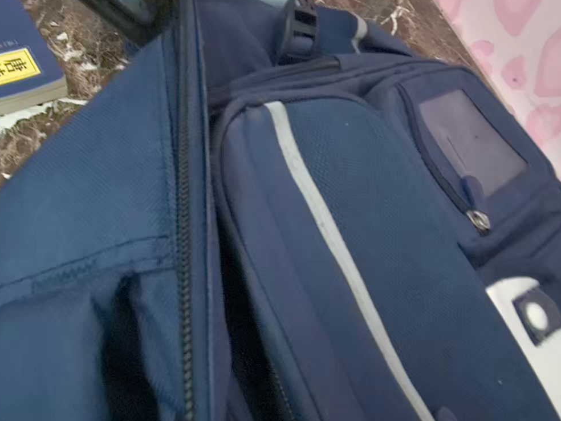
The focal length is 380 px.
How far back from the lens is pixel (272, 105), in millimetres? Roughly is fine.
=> 190
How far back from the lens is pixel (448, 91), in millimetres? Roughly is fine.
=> 345
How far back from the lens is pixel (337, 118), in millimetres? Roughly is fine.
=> 211
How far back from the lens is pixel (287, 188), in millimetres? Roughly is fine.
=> 165
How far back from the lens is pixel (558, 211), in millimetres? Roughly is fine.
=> 326
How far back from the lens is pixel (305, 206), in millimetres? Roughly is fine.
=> 167
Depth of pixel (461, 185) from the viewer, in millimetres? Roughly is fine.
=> 301
